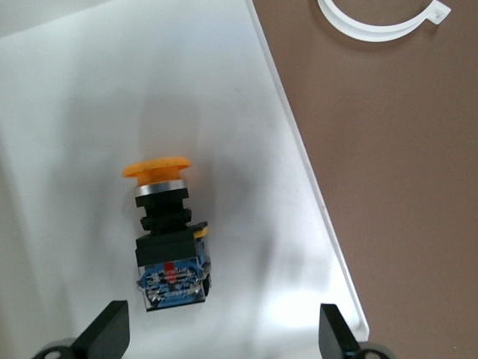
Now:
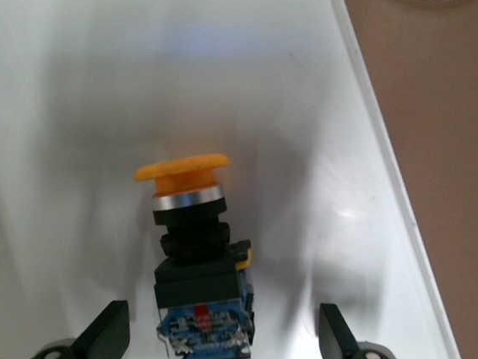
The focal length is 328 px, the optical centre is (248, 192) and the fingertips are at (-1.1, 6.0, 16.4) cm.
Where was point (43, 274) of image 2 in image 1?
[48, 253]
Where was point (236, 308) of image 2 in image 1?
[194, 264]
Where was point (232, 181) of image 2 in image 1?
[194, 178]
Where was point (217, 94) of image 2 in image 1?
[183, 116]
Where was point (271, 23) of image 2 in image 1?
[222, 67]
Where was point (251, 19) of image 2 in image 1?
[208, 64]
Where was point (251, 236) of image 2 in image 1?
[208, 219]
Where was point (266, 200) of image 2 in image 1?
[219, 192]
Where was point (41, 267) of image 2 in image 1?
[47, 247]
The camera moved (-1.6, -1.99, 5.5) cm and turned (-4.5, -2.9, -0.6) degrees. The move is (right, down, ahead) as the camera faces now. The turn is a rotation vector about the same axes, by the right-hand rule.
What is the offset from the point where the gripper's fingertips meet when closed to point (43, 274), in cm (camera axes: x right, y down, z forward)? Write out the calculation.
Match in image 1: (48, 253)
Lens distortion: small
Without the rotation = (48, 253) rotated by (4.5, 2.9, 0.6) degrees = (72, 223)
Shift in y = 223 - 274 = -51 px
Pixels from centre = 223 - 192 = 31 px
Depth = (focal length * move down - pixels from centre * move ahead) / shift = (328 * (-1.99) - 31 * 5.5) / (-51) = (-652.72 - 170.5) / (-51) = -823.22 / (-51) = 16.1 cm
Right of the camera ≈ -10.2 cm
Down from the camera ≈ 4.1 cm
From the fingertips = (right, down, depth) - fingertips = (-10.2, 4.1, 16.1) - (-1.1, 6.0, 16.4) = (-9.1, -1.9, -0.3) cm
Between the fingers? no
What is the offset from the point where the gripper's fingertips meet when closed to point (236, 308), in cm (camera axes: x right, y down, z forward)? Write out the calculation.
Match in image 1: (194, 264)
Lens distortion: small
Without the rotation = (194, 264) rotated by (4.5, 2.9, 0.6) degrees = (211, 237)
Shift in y = 237 - 308 = -71 px
Pixels from centre = 237 - 192 = 45 px
Depth = (focal length * move down - pixels from centre * move ahead) / shift = (328 * (-1.99) - 45 * 5.5) / (-71) = (-652.72 - 247.5) / (-71) = -900.22 / (-71) = 12.7 cm
Right of the camera = (x - centre x) * depth / focal length = (236 - 248) * 12.7 / 328 = -0.5 cm
Down from the camera = (y - centre y) * depth / focal length = (308 - 192) * 12.7 / 328 = 4.5 cm
From the fingertips = (right, down, depth) - fingertips = (-0.5, 4.5, 12.7) - (-1.1, 6.0, 16.4) = (0.6, -1.5, -3.7) cm
Between the fingers? no
